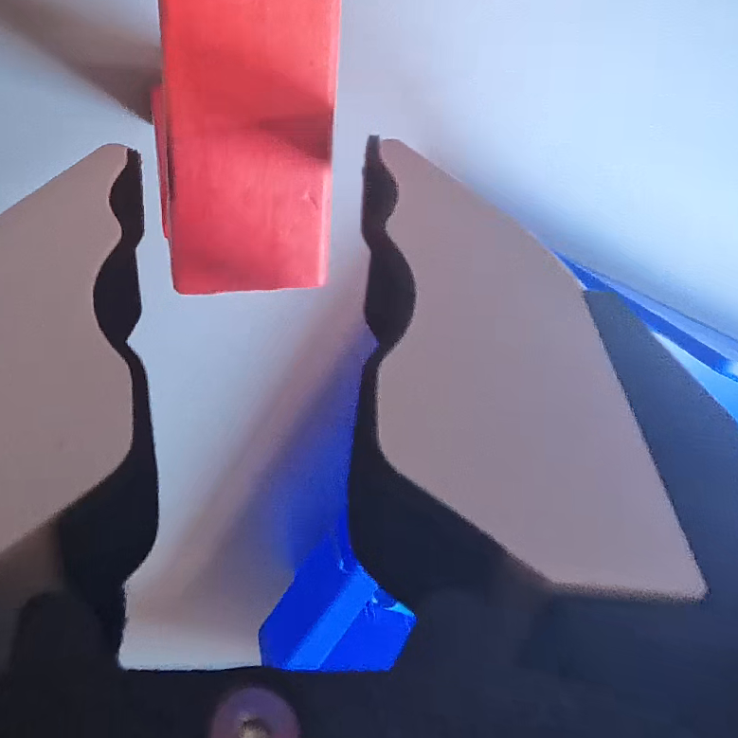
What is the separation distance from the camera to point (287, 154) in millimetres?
130

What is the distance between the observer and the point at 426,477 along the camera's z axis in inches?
2.98

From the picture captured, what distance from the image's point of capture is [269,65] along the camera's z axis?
0.120 metres

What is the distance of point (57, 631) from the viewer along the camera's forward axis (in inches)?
2.41

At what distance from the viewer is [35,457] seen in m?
0.072

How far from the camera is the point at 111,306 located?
0.093 metres
